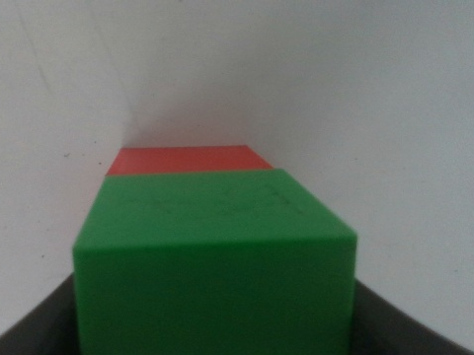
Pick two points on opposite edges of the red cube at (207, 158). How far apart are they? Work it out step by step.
Real span ≈ 5.3 cm
Endpoints: (113, 162), (260, 157)
Span in the image = √((260 − 113)² + (162 − 157)²) = 147 px
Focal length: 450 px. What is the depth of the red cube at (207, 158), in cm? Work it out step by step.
Distance = focal length × real span ÷ span in the image = 450 × 5.3 ÷ 147 = 16.2 cm
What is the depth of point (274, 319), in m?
0.09
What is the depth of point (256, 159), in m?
0.16
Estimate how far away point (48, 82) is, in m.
0.17
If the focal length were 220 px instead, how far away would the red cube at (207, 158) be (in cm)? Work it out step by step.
Distance = focal length × real span ÷ span in the image = 220 × 5.3 ÷ 147 = 7.9 cm
